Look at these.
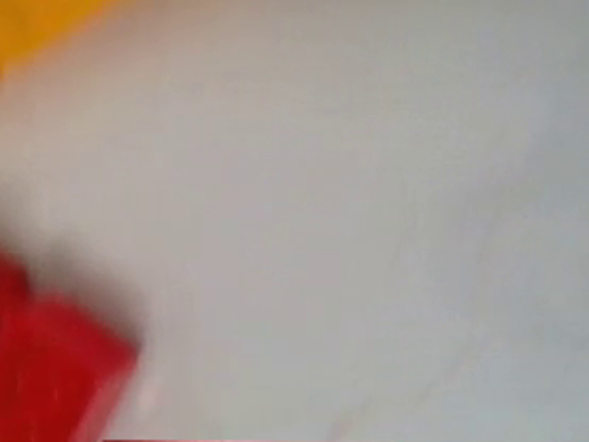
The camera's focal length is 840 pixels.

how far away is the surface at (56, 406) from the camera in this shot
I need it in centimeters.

20.8 centimetres

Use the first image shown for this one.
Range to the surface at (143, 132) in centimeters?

21.6 centimetres

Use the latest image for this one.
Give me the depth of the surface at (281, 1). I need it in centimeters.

19.9 centimetres

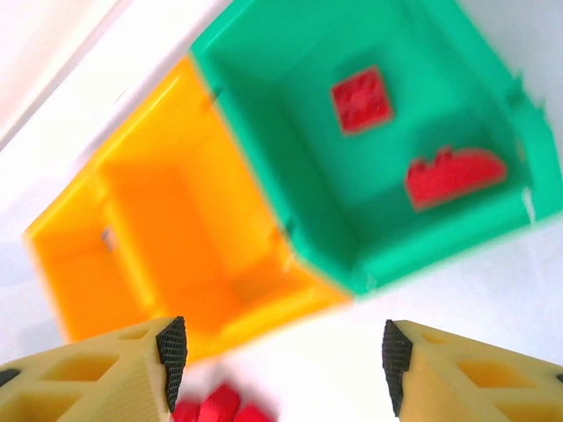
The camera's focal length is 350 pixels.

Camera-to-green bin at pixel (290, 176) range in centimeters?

20.6 centimetres

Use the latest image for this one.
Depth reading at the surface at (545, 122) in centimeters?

13.1 centimetres

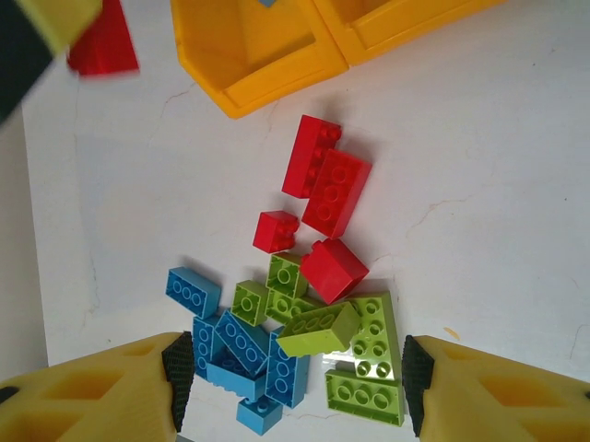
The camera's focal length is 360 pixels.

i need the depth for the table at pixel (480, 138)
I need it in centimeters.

24.3 centimetres

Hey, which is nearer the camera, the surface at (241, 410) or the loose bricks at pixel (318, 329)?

the loose bricks at pixel (318, 329)

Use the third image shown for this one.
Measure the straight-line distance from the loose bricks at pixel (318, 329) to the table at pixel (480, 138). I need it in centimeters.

17.7 centimetres

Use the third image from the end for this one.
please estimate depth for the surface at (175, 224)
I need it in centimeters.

21.6 centimetres

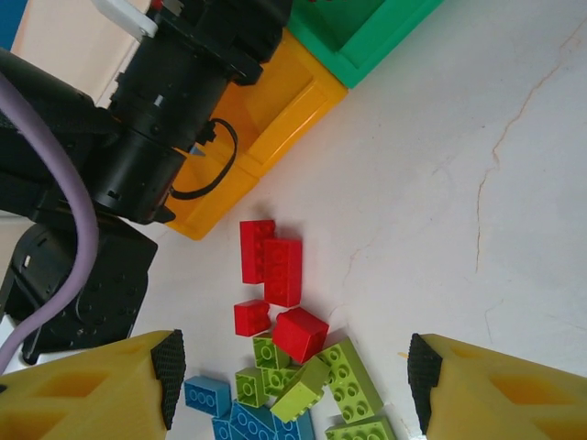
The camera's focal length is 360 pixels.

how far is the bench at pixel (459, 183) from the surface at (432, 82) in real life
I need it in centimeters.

8.2 centimetres

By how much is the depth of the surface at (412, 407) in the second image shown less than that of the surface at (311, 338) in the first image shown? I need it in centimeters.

13.1 centimetres

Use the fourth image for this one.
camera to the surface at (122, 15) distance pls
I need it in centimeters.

19.0 centimetres

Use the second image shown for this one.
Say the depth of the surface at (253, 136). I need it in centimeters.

19.2 centimetres

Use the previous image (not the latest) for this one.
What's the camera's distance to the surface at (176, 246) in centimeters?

42.8 centimetres

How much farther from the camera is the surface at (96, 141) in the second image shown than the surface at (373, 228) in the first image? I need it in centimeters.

17.9 centimetres

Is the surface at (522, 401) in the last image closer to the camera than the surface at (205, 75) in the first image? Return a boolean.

true

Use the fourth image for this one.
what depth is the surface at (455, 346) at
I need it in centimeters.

8.2 centimetres

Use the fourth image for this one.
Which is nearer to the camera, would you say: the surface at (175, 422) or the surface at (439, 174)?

the surface at (439, 174)

